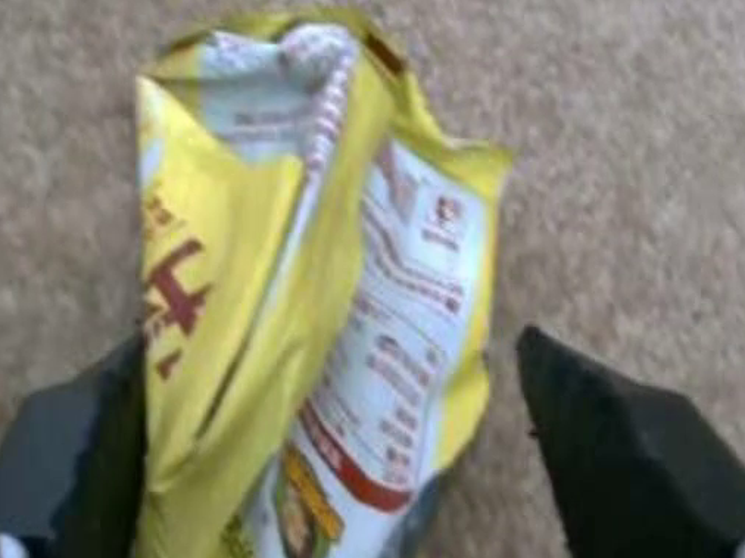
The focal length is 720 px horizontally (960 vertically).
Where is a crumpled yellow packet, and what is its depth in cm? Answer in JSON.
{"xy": [315, 342], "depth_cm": 11.5}
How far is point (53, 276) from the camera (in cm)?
13.1
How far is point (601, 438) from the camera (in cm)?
10.2
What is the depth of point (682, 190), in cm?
20.0
